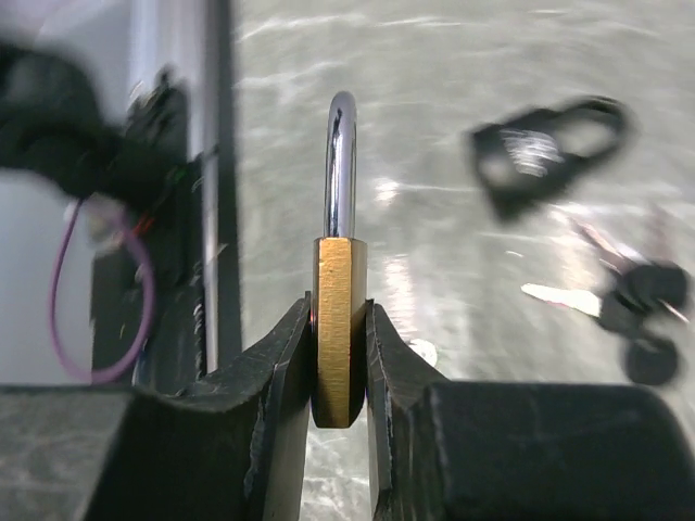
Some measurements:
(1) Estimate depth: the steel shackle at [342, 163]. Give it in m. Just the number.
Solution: 0.12
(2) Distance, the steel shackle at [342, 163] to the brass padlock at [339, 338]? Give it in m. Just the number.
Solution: 0.05
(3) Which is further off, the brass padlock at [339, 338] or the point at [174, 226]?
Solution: point at [174, 226]
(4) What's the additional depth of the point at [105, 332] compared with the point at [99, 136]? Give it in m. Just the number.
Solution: 0.08
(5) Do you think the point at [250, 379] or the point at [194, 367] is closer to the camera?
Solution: point at [250, 379]
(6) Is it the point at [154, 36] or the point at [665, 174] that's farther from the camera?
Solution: point at [154, 36]
